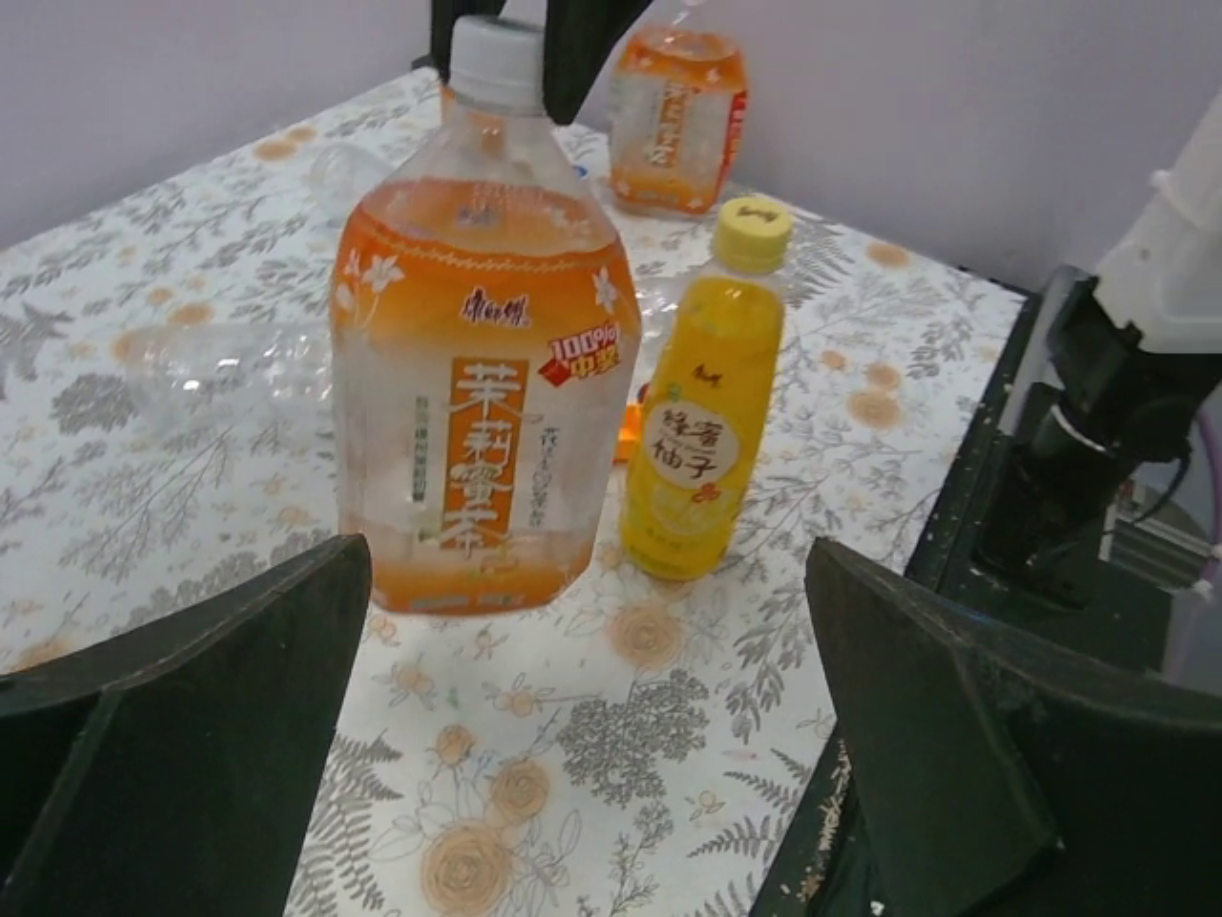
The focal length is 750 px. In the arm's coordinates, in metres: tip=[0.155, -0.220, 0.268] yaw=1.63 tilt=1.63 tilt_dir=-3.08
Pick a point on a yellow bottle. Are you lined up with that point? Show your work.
Yellow bottle: pixel (711, 390)
Going straight down, the gripper lands at: (544, 887)
Offset right in the image ≈ 0.060 m
Offset up in the image ≈ 0.164 m
Image right, in the arm's axes = (cos(yaw), sin(yaw)) = (cos(1.63), sin(1.63)) = (-0.059, 0.998)
Image up, in the arm's axes = (-sin(yaw), cos(yaw)) = (-0.998, -0.059)
Move = offset right × image right + offset up × image up = 0.060 × (-0.059, 0.998) + 0.164 × (-0.998, -0.059) = (-0.167, 0.050) m
New position = tip + move = (0.155, -0.220) + (-0.167, 0.050) = (-0.012, -0.170) m
Length of the move = √((-0.167)² + 0.050²) = 0.174 m
Lined up (within 0.02 m)? 0.174 ≥ 0.02, so no
